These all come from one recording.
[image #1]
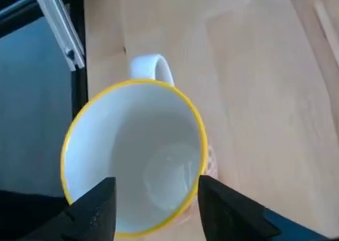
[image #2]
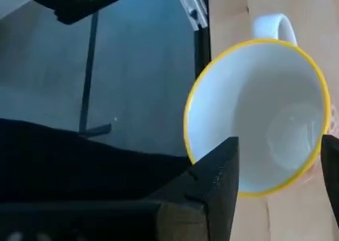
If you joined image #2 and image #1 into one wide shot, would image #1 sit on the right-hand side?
Yes.
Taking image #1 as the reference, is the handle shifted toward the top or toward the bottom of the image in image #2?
Toward the top.
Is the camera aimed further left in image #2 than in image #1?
Yes.
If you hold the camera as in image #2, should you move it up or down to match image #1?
Up.
